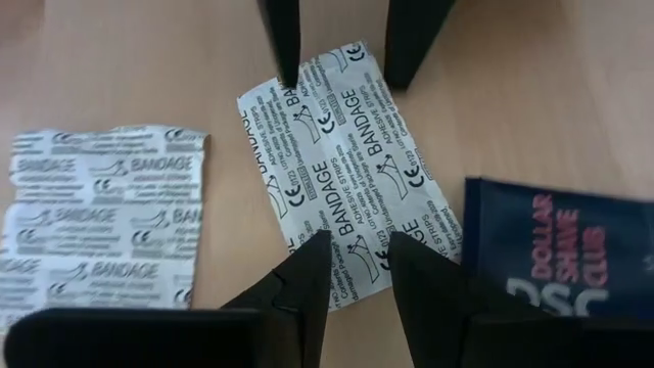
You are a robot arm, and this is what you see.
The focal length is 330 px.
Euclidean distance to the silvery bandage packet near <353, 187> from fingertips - 2 cm.
